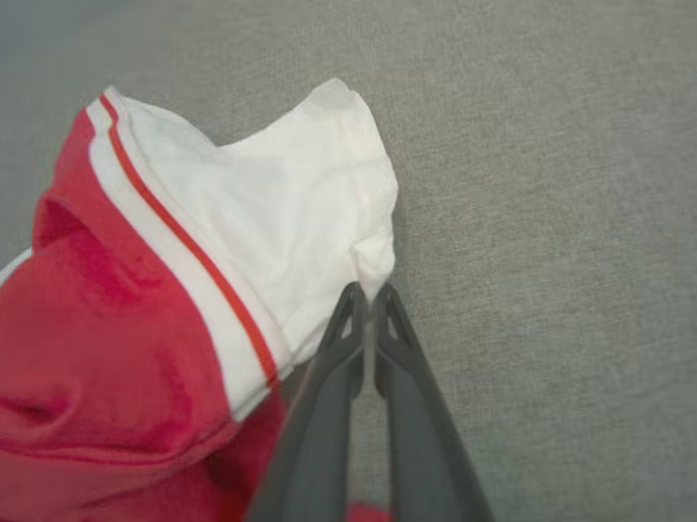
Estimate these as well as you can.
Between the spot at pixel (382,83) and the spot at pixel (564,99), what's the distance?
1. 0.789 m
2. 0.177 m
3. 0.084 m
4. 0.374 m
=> 3
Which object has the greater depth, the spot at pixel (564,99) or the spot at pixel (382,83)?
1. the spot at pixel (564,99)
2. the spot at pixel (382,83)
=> 2
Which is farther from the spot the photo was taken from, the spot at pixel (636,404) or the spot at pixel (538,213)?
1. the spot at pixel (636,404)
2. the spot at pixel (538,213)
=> 2
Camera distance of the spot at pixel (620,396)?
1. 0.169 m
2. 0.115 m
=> 2
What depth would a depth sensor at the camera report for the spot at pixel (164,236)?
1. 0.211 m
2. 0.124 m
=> 2
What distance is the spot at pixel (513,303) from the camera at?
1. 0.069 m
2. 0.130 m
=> 2
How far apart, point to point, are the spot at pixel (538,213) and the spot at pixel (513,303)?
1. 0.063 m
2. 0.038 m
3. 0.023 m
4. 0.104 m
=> 2
